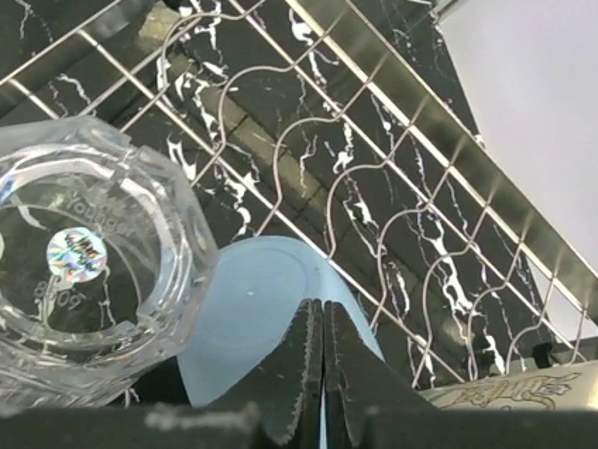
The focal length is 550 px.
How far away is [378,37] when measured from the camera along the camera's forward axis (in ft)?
1.068

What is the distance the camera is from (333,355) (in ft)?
0.336

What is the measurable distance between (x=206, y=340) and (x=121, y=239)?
0.055 meters

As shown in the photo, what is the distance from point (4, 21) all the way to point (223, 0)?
0.441 feet

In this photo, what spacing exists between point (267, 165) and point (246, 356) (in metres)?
0.185

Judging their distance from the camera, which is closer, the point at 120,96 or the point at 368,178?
the point at 120,96

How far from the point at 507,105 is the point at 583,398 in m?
0.377

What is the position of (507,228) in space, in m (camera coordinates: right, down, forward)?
(0.144, 0.002, 0.375)

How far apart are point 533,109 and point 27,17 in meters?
0.404

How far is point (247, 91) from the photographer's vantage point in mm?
353

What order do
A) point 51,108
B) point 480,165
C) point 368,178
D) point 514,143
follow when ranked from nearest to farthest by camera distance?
point 51,108
point 480,165
point 368,178
point 514,143

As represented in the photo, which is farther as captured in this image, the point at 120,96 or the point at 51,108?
the point at 120,96

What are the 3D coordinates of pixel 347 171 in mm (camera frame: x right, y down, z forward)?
(33, -35, 372)

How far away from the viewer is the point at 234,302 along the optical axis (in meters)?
0.177

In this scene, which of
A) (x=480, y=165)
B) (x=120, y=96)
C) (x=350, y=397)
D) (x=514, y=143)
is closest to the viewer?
(x=350, y=397)

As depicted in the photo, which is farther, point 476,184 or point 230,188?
point 476,184

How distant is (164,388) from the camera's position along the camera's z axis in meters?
0.264

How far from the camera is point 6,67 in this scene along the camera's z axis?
277mm

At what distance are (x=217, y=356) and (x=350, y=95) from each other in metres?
0.272

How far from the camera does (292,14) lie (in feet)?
1.309

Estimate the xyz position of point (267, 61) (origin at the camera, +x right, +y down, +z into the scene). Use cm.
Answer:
(-2.1, -10.8, 37.1)

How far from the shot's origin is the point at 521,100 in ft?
1.636

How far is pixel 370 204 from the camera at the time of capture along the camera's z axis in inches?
14.90
